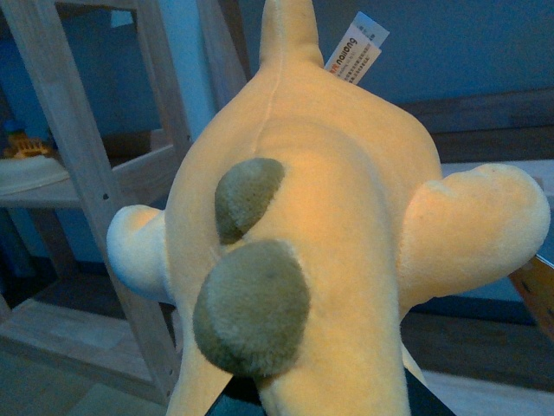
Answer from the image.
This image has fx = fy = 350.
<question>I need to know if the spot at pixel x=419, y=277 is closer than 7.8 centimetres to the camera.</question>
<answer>Nope</answer>
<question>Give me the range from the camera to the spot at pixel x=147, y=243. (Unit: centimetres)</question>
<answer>14.2 centimetres</answer>
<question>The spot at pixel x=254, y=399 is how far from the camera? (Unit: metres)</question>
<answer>0.064 metres</answer>
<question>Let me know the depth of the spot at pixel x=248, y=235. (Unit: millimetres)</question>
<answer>70 millimetres</answer>
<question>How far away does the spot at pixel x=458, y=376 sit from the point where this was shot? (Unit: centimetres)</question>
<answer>59.4 centimetres</answer>
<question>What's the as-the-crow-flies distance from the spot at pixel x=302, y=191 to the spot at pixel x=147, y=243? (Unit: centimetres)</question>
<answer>9.3 centimetres</answer>
